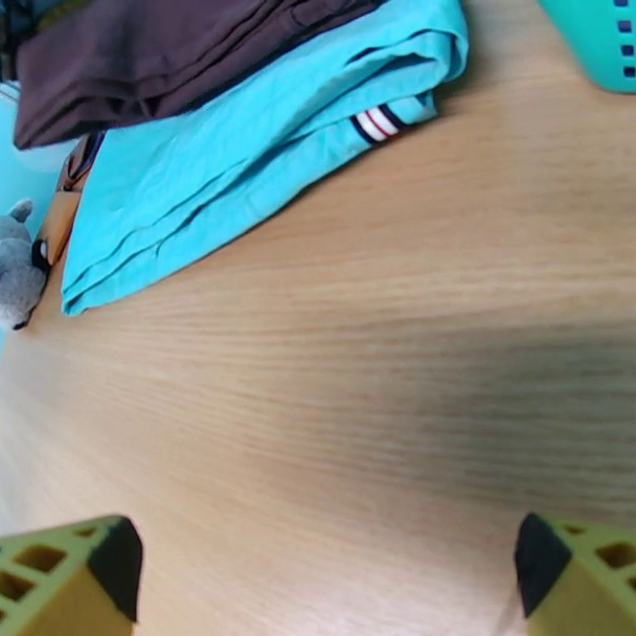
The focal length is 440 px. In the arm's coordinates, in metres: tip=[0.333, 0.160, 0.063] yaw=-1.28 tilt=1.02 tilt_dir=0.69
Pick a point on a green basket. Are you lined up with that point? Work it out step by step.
Green basket: pixel (628, 38)
Going straight down, the gripper lands at: (427, 536)
Gap right in the image ≈ 0.113 m
Gap up in the image ≈ 0.132 m
Image right, in the arm's axes = (cos(yaw), sin(yaw)) = (cos(-1.28), sin(-1.28)) = (0.287, -0.958)
Image up, in the arm's axes = (-sin(yaw), cos(yaw)) = (0.958, 0.287)
Move = gap right × image right + gap up × image up = 0.113 × (0.287, -0.958) + 0.132 × (0.958, 0.287) = (0.159, -0.070) m
Goal = tip + move = (0.333, 0.160) + (0.159, -0.070) = (0.492, 0.090) m
Distance to move = √(0.159² + (-0.070)²) = 0.174 m
Lined up (within 0.02 m)? 0.174 ≥ 0.02, so no
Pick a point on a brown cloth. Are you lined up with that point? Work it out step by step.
Brown cloth: pixel (103, 77)
Going straight down, the gripper lands at: (427, 536)
Gap right in the image ≈ -0.145 m
Gap up in the image ≈ 0.253 m
Image right, in the arm's axes = (cos(yaw), sin(yaw)) = (cos(-1.28), sin(-1.28)) = (0.287, -0.958)
Image up, in the arm's axes = (-sin(yaw), cos(yaw)) = (0.958, 0.287)
Move = gap right × image right + gap up × image up = -0.145 × (0.287, -0.958) + 0.253 × (0.958, 0.287) = (0.201, 0.212) m
Goal = tip + move = (0.333, 0.160) + (0.201, 0.212) = (0.534, 0.372) m
Distance to move = √(0.201² + 0.212²) = 0.292 m
Lined up (within 0.02 m)? 0.292 ≥ 0.02, so no
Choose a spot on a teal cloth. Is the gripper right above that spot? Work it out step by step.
Teal cloth: pixel (178, 186)
Going straight down, the gripper lands at: (427, 536)
Gap right in the image ≈ -0.122 m
Gap up in the image ≈ 0.186 m
Image right, in the arm's axes = (cos(yaw), sin(yaw)) = (cos(-1.28), sin(-1.28)) = (0.287, -0.958)
Image up, in the arm's axes = (-sin(yaw), cos(yaw)) = (0.958, 0.287)
Move = gap right × image right + gap up × image up = -0.122 × (0.287, -0.958) + 0.186 × (0.958, 0.287) = (0.143, 0.170) m
Goal = tip + move = (0.333, 0.160) + (0.143, 0.170) = (0.476, 0.330) m
Distance to move = √(0.143² + 0.170²) = 0.222 m
Lined up (within 0.02 m)? 0.222 ≥ 0.02, so no
